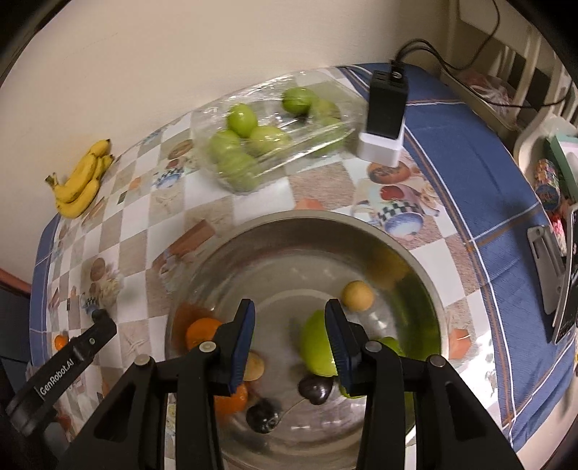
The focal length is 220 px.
- What's the distance from my viewpoint to point (209, 329)?
(A) 27 centimetres
(B) 17 centimetres
(C) 10 centimetres
- B
- What's the camera depth reading for point (124, 365)?
(A) 5 centimetres
(B) 41 centimetres
(C) 20 centimetres
(D) 9 centimetres
- C
- distance point (340, 221) and point (430, 126)
(A) 14 centimetres
(B) 23 centimetres
- B
- Estimate the distance between the camera and point (430, 126).
(A) 23 centimetres
(B) 9 centimetres
(C) 14 centimetres
- A
- Camera-to-point (392, 336) range?
(A) 4 centimetres
(B) 8 centimetres
(C) 2 centimetres
(D) 16 centimetres
- D
- Quick one: depth of point (340, 221)?
(A) 5 centimetres
(B) 10 centimetres
(C) 17 centimetres
- C
- Range to point (307, 336)?
(A) 7 centimetres
(B) 4 centimetres
(C) 10 centimetres
(D) 15 centimetres
- D
- What's the range from the camera to point (326, 62)?
(A) 18 centimetres
(B) 53 centimetres
(C) 31 centimetres
(D) 91 centimetres
- C
